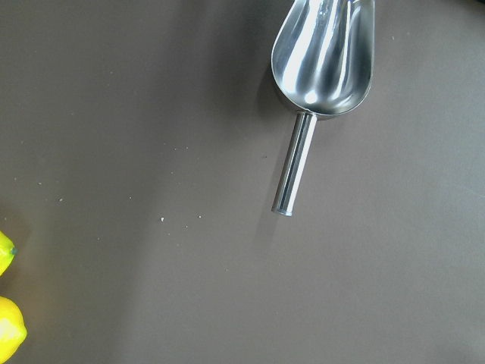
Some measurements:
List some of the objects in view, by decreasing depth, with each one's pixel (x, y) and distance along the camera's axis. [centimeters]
- metal scoop: [322, 55]; 33.5 cm
- yellow lemon: [7, 249]; 30.5 cm
- yellow lemon: [13, 331]; 29.7 cm

